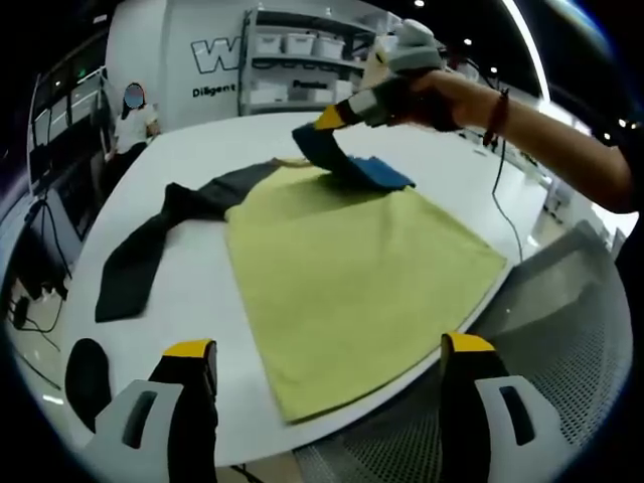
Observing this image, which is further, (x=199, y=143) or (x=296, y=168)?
(x=199, y=143)

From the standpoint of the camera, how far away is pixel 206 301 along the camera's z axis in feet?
0.587

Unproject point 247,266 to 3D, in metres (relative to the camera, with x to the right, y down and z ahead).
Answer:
(-0.086, 0.027, 0.218)

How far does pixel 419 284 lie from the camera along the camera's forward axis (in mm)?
221

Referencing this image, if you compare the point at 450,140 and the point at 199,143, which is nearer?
the point at 199,143

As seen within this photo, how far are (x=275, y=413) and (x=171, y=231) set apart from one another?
261mm

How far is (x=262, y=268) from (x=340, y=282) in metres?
0.084

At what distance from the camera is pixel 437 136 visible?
109.8 cm

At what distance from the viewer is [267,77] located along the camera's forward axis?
199.5cm

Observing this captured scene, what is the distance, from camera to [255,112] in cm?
208.5

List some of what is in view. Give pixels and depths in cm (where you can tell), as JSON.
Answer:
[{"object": "blue sleeve", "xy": [357, 166]}, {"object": "thin cable", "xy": [508, 216]}, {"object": "white table", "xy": [201, 292], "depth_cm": 18.5}, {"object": "yellow-green garment", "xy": [352, 272], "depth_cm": 22.7}, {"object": "grey mesh chair", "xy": [569, 332]}]

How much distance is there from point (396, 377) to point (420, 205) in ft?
0.973

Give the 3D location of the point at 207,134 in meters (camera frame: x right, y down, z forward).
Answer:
(-0.449, -0.403, 0.644)

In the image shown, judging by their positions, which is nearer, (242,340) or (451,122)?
(242,340)

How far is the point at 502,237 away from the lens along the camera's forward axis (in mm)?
319

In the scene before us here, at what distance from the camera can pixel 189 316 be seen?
163 mm

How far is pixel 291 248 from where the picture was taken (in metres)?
0.244

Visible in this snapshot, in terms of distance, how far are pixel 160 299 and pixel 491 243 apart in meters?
0.492
